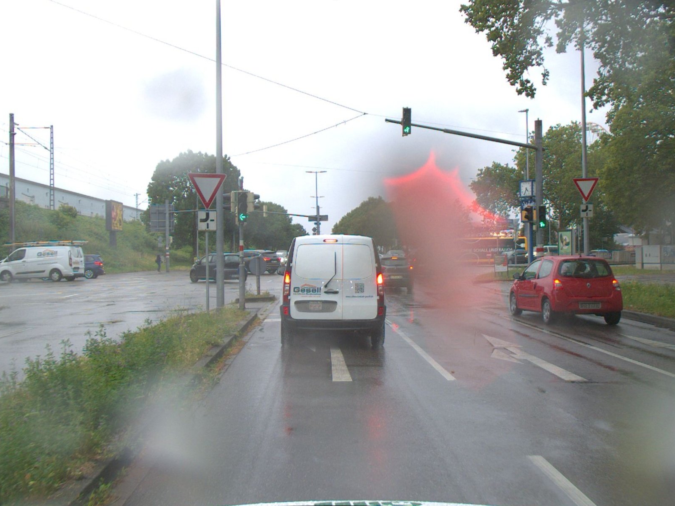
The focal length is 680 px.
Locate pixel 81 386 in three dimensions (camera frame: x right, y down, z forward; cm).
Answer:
(-190, 94, 504)

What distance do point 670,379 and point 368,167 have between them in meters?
5.10

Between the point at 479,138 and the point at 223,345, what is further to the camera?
the point at 479,138

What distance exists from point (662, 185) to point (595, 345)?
36516 mm

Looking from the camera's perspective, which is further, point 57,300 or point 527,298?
point 57,300

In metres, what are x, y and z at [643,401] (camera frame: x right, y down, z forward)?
(3.22, 1.49, 7.20)

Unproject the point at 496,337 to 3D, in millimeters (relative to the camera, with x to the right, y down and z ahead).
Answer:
(2913, 1486, 12538)

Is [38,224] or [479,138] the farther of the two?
[38,224]

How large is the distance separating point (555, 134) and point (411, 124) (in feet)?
15.1

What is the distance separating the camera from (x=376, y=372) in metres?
10.6

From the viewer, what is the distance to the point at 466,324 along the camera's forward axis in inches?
573

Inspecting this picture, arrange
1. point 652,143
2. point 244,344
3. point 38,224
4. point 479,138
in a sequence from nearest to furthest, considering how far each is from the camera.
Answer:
point 244,344 → point 479,138 → point 652,143 → point 38,224

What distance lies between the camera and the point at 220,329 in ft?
37.5

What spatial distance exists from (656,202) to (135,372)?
150 ft

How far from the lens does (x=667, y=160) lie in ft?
142

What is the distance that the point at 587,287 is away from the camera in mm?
13992

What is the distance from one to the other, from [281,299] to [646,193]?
4018cm

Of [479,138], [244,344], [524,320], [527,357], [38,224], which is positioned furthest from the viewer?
[38,224]

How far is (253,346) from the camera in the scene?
1055cm

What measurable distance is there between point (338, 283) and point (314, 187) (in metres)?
1.48

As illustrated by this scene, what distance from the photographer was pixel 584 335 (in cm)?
1266

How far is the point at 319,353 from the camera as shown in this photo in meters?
10.5

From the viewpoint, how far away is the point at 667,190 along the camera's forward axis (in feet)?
143
